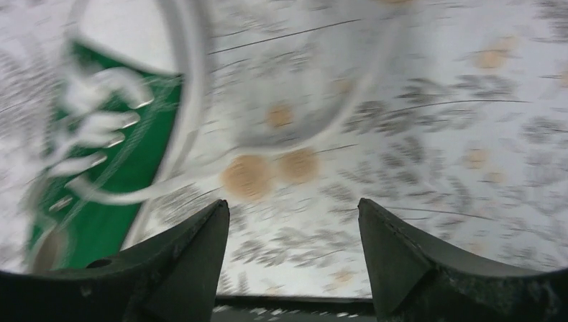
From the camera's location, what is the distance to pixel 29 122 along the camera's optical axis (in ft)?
0.887

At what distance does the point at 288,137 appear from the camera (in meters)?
0.224

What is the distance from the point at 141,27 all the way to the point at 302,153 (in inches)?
5.00

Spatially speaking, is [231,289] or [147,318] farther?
[231,289]

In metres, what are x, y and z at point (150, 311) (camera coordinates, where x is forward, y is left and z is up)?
(0.071, 0.031, -0.034)

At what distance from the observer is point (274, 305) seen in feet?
0.878

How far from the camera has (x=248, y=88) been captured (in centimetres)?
22.0

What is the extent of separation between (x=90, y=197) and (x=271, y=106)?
13.7 centimetres

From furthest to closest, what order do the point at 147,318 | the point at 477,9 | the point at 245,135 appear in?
the point at 245,135 → the point at 477,9 → the point at 147,318

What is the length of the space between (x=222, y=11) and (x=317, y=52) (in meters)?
0.069

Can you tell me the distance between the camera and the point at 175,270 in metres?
0.085

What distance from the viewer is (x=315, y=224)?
238mm

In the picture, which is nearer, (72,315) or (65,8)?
(72,315)

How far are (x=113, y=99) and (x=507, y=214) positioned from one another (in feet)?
0.881

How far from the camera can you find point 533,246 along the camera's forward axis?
206 mm

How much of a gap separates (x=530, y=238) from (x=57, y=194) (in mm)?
319

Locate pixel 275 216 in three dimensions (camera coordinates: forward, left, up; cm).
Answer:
(24.4, 0.6, -4.3)

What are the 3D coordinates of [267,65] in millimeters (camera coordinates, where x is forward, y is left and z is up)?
(213, 11, 65)

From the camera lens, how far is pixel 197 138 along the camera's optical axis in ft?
0.787

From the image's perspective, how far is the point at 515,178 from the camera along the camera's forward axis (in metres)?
0.197

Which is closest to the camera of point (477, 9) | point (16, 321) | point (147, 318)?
point (16, 321)

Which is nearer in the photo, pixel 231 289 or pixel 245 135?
pixel 245 135
